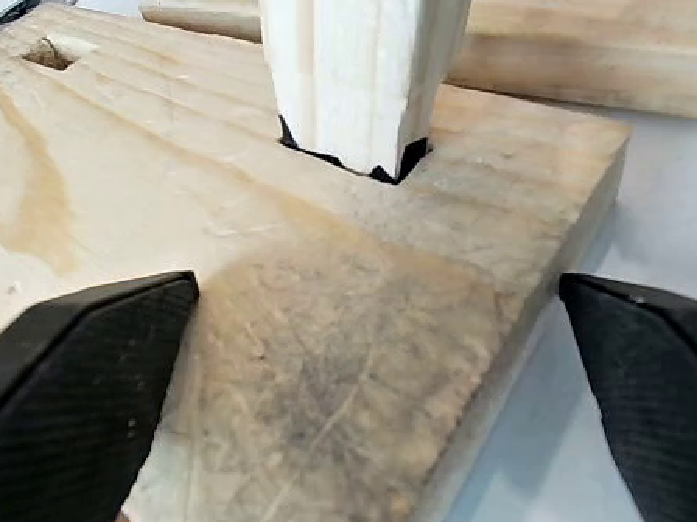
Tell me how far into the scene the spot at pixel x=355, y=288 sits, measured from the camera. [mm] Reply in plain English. As far as I can tell, the spot at pixel x=355, y=288 is 89 mm from the camera.
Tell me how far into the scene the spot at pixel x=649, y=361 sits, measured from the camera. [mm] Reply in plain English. As far as I can tell, the spot at pixel x=649, y=361 is 67 mm from the camera.
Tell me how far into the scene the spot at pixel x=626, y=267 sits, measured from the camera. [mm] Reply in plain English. As far as I can tell, the spot at pixel x=626, y=267 is 115 mm from the camera.
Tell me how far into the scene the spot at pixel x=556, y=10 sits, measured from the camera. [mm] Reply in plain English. As far as I can tell, the spot at pixel x=556, y=10 is 139 mm from the camera.
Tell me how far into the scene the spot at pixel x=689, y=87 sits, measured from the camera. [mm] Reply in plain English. As far as I can tell, the spot at pixel x=689, y=87 is 121 mm from the camera.
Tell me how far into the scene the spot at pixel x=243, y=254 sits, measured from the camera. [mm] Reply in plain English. As far as I can tell, the spot at pixel x=243, y=254 is 101 mm from the camera.
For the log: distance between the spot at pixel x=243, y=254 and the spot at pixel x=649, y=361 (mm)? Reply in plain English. As the crow flies, the spot at pixel x=243, y=254 to the spot at pixel x=649, y=361 is 76 mm.
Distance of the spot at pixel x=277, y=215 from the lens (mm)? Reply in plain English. The distance between the lens and the spot at pixel x=277, y=215 is 105 mm.
